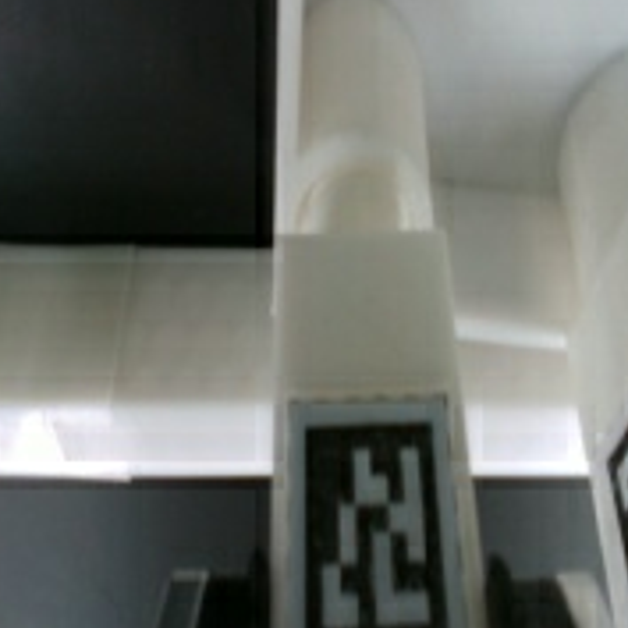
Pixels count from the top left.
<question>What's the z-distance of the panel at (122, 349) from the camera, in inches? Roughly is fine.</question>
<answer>It's 6 in away.</answer>
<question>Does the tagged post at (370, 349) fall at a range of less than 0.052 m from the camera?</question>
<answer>No</answer>
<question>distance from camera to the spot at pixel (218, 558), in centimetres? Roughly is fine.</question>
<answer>It's roughly 25 cm from the lens.</answer>
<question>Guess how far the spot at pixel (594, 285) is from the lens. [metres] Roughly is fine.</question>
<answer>It's about 0.13 m away.</answer>
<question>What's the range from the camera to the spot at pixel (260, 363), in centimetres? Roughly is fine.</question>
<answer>Estimated at 14 cm.</answer>
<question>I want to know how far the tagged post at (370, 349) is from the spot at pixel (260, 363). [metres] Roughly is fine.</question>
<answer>About 0.06 m apart.</answer>
